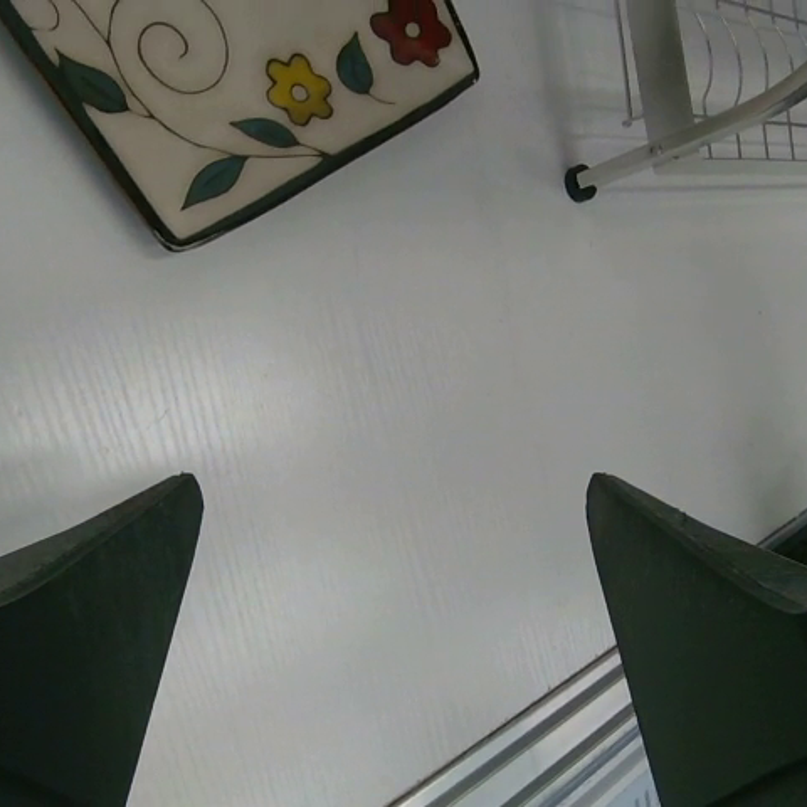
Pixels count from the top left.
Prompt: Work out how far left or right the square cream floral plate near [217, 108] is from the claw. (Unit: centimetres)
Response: 7.8 centimetres left.

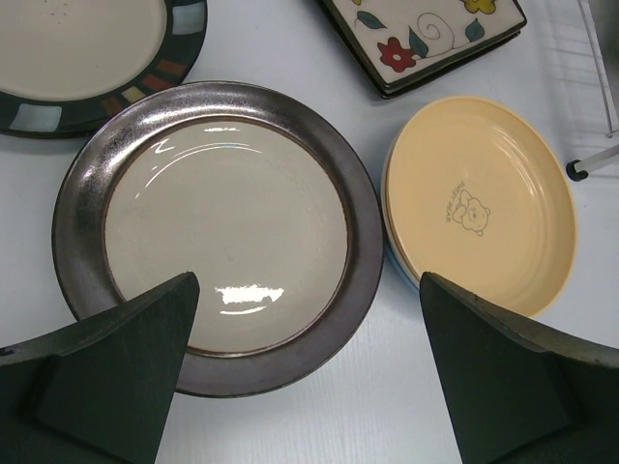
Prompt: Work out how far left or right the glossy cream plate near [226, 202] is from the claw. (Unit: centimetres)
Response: 6.2 centimetres left.

